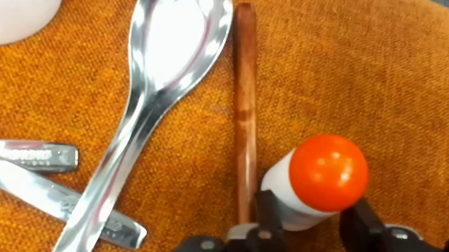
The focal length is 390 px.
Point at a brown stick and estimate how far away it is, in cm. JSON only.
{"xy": [244, 13], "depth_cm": 20.2}
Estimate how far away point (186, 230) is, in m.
0.182
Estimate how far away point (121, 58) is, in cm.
19.7
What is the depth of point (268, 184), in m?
0.166
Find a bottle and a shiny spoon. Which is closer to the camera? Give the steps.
Bottle: pixel (317, 178), depth: about 13.8 cm
Shiny spoon: pixel (180, 26), depth: about 18.3 cm
Depths: 13.8 < 18.3
Closer to the camera: bottle
